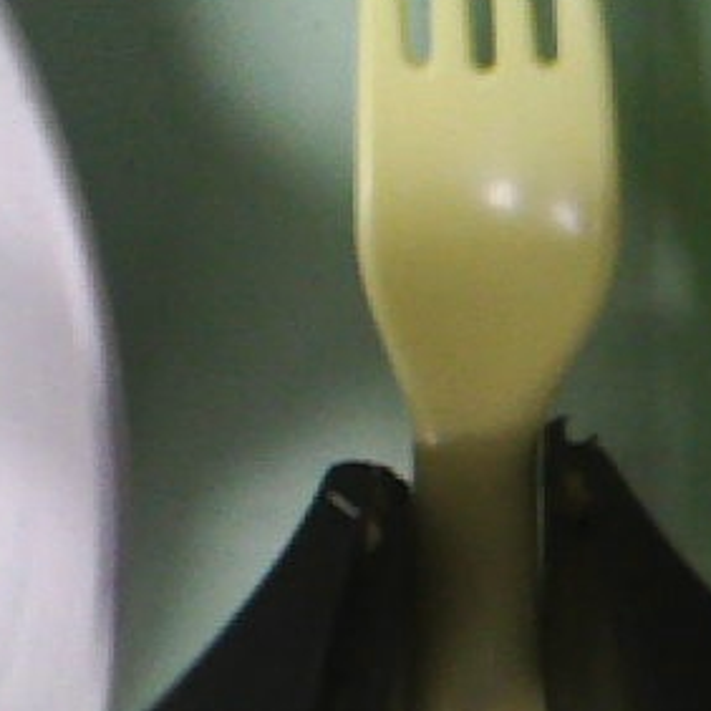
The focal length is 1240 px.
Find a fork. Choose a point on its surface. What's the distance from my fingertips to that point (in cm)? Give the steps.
Where the fingertips would meet: pixel (480, 555), depth ≈ 11.7 cm
Fork: pixel (487, 157), depth ≈ 11.1 cm
Ahead = object depth - fingertip depth = 11.1 - 11.7 = -0.6 cm
Right of the fingertips ≈ 0.1 cm
Down from the fingertips ≈ -3.7 cm
Straight-line distance = sqrt(ahead^2 + right^2 + down^2) = sqrt((-0.6)^2 + 0.1^2 + (-3.7)^2) = 3.7 cm
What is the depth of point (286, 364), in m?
0.145
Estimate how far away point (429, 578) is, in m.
0.108
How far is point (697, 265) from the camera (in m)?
0.138
